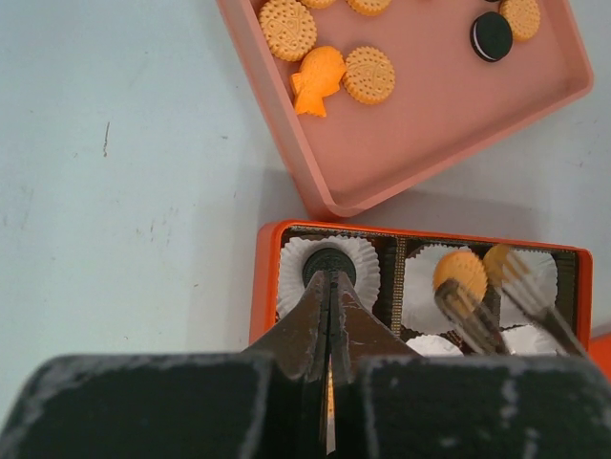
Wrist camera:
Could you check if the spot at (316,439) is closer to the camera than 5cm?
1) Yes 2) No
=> 2) No
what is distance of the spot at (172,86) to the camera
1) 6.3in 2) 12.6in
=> 2) 12.6in
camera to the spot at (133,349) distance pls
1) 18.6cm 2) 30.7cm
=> 2) 30.7cm
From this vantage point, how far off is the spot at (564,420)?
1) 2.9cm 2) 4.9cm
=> 1) 2.9cm
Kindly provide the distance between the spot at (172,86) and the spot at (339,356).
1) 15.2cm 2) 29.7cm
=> 2) 29.7cm
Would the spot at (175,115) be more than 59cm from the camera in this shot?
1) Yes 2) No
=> 2) No
